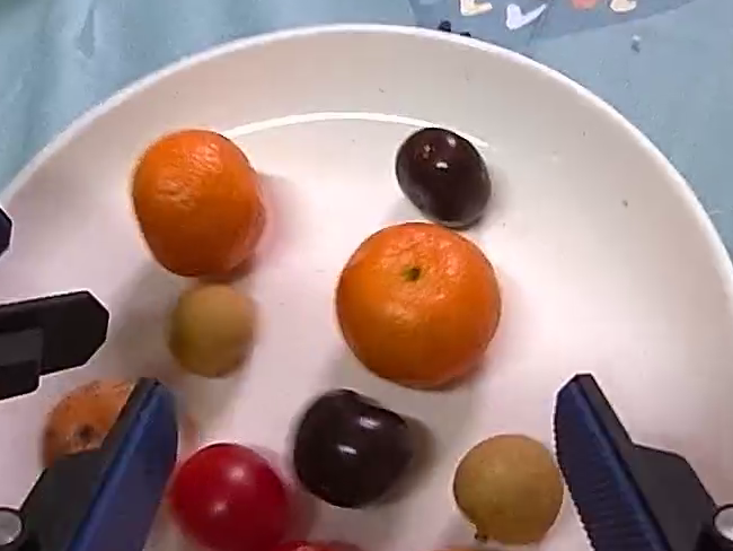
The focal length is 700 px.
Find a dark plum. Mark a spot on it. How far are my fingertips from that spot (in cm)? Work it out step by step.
Where the fingertips would meet: pixel (376, 402), depth ≈ 12.9 cm
Dark plum: pixel (354, 446), depth ≈ 16.4 cm
Ahead = object depth - fingertip depth = 16.4 - 12.9 = 3.5 cm
Right of the fingertips ≈ -0.5 cm
Down from the fingertips ≈ 2.1 cm
Distance = √(ahead² + right² + down²) = √(3.5² + (-0.5)² + 2.1²) = 4.1 cm
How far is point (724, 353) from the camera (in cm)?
15.8
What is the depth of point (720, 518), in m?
0.072
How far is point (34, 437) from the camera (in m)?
0.204
